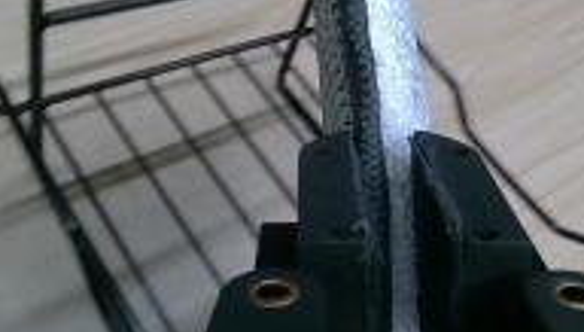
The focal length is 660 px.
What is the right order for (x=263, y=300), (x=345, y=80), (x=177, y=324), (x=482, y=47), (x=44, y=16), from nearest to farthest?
(x=263, y=300), (x=345, y=80), (x=44, y=16), (x=177, y=324), (x=482, y=47)

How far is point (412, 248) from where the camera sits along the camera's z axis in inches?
3.88

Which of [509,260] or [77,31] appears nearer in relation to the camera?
[509,260]

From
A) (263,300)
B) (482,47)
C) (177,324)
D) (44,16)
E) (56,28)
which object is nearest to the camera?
(263,300)

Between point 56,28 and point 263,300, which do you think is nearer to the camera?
point 263,300

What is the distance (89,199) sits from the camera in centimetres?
22.5

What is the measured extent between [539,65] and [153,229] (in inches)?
9.13

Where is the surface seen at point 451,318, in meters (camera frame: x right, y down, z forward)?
(0.020, 0.019, 0.080)

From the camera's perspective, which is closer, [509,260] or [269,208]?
[509,260]

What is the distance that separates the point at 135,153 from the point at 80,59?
0.158 ft

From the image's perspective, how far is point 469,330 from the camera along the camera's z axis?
80 mm

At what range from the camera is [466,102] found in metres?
0.314

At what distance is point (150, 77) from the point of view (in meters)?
0.263

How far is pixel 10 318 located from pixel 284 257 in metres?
0.136

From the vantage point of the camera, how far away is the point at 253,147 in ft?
0.845

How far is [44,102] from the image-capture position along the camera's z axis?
197 mm

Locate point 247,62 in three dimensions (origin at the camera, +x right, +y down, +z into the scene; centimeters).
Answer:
(-1.9, -4.5, 28.4)

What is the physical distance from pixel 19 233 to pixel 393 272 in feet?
0.494

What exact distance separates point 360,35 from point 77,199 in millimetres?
134

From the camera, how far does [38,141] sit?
0.210 metres

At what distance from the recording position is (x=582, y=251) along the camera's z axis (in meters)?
0.277

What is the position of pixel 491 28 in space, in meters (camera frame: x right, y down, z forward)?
(0.110, -0.076, 0.356)
